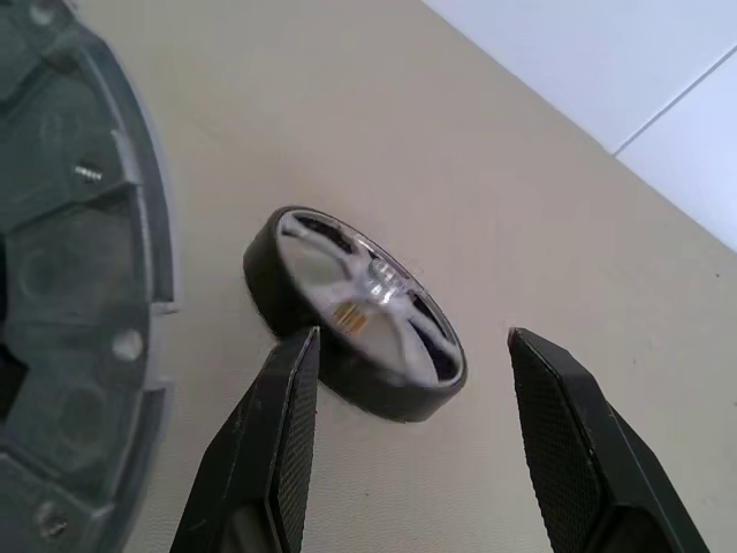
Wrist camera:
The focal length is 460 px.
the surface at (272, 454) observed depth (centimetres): 6.6
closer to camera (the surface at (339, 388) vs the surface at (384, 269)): surface at (339, 388)
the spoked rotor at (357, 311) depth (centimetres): 17.9
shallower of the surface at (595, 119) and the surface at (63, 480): surface at (63, 480)
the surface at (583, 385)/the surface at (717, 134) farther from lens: surface at (717, 134)
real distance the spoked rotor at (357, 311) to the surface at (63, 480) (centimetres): 11.4
